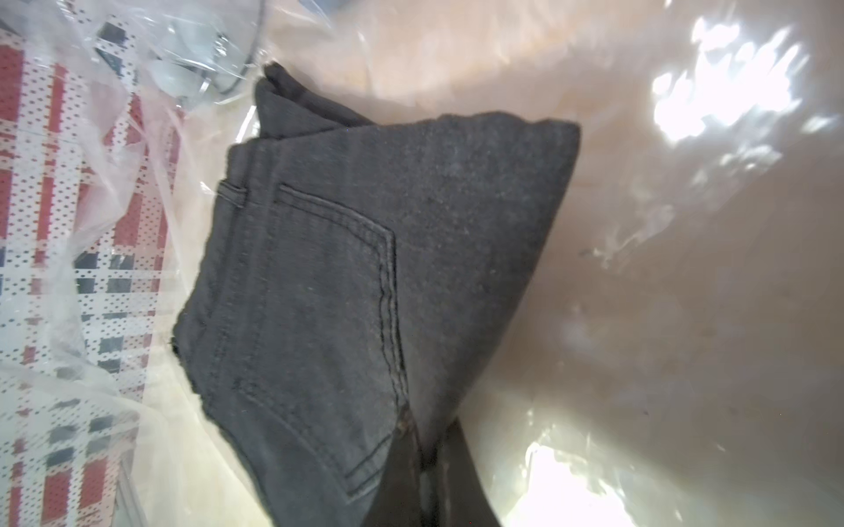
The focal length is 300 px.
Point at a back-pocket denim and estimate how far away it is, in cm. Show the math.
Position in the image: (318, 372)
Opposite edges: (309, 449), (347, 208)
Size in pixels = √((347 - 309)² + (449 - 208)²) = 244 px
Real size ≈ 11.6 cm
Depth = focal length · real size / size in pixels = 300 · 11.6 / 244 = 14.3 cm
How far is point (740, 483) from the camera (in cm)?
8.2
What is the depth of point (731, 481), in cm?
8.3
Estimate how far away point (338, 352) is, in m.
0.14
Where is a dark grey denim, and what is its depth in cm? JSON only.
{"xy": [379, 231], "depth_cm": 12.7}
